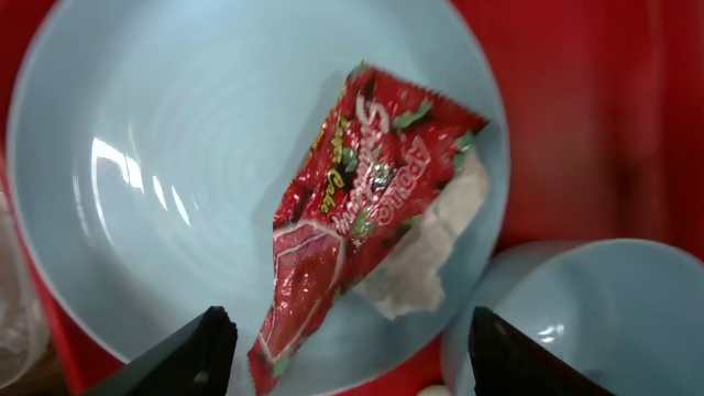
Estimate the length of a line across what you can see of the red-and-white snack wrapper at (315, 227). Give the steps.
Real size: about 4.3 cm
Edge pixels: (278, 207), (381, 262)
Apparent size = sqrt((381 - 278)^2 + (262 - 207)^2) = 117 px
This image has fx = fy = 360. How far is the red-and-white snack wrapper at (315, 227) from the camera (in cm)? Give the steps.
Distance from the camera = focal length * real size / apparent size = 360 * 4.3 / 117 = 13.2 cm
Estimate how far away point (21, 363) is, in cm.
14.9
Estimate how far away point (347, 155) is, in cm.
12.8
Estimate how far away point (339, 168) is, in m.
0.128
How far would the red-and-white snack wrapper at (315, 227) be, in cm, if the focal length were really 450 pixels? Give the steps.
Distance from the camera = focal length * real size / apparent size = 450 * 4.3 / 117 = 16.5 cm
